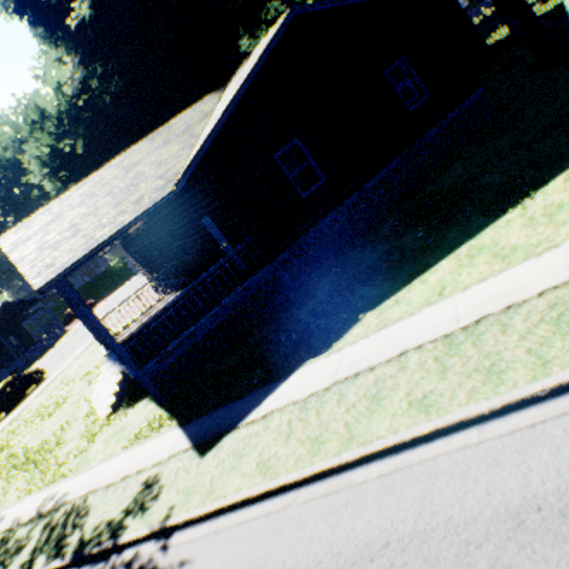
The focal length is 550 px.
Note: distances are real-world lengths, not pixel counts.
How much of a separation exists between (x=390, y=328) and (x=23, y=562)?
349 inches

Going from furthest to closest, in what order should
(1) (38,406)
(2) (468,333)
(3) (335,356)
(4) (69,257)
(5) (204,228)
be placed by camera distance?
(1) (38,406)
(5) (204,228)
(4) (69,257)
(3) (335,356)
(2) (468,333)

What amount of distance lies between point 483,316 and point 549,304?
3.24 ft

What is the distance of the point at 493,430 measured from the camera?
6527 mm

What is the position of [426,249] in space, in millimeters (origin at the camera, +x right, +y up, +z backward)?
(3119, 816, -12716)

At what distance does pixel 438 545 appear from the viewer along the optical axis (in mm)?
5597

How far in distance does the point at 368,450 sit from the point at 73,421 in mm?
15551

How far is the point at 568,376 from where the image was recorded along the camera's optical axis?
20.9 ft

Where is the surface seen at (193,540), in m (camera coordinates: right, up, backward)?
(-1.39, -3.80, -8.26)

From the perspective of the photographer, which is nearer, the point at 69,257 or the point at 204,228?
the point at 69,257

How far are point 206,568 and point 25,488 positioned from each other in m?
11.0

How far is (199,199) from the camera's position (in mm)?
17351

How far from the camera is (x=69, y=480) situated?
45.6 ft

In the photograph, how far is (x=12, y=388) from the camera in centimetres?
3265

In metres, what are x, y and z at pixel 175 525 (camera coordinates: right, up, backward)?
(-1.79, -3.82, -8.81)

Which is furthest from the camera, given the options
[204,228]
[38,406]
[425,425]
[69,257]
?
[38,406]

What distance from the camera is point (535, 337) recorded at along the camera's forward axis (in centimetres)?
734

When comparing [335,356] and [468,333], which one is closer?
[468,333]

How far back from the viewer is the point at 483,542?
5.34 meters

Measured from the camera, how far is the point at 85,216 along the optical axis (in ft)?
51.9

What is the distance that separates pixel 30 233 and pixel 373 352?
12.2 metres

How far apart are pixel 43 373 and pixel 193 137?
2418 centimetres

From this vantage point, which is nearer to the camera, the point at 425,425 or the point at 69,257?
the point at 425,425
